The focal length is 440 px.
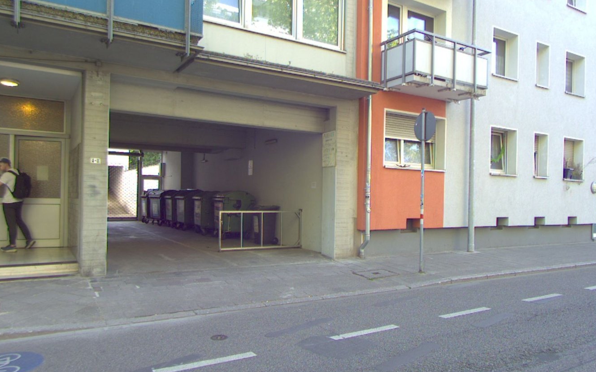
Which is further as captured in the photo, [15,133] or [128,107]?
[15,133]

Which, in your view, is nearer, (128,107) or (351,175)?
(128,107)

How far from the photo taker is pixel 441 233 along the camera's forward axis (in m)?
12.0

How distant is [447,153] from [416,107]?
157cm

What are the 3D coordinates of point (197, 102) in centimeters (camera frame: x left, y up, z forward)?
(205, 162, 893)

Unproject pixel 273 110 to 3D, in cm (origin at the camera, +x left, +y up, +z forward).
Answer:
(56, 164, 993)

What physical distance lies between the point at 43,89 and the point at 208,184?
874 cm

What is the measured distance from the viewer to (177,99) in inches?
344

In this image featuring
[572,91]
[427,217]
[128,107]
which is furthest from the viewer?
[572,91]

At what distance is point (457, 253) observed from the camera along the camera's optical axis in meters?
11.2

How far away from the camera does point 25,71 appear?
24.2 ft

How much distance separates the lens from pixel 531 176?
13.9 metres

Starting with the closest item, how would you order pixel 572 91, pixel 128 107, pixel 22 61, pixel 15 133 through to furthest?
pixel 22 61, pixel 128 107, pixel 15 133, pixel 572 91

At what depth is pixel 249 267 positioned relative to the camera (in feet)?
27.9

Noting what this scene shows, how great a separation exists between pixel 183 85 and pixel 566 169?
12.8 m

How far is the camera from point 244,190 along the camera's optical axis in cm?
1334

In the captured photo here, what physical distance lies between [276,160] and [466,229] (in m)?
5.50

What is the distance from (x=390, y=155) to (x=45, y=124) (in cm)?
797

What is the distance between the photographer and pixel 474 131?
12.5 m

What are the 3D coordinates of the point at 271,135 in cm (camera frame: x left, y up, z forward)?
(79, 143, 1295)

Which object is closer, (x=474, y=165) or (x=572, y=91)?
(x=474, y=165)

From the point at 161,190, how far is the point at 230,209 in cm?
839

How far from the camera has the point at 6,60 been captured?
275 inches
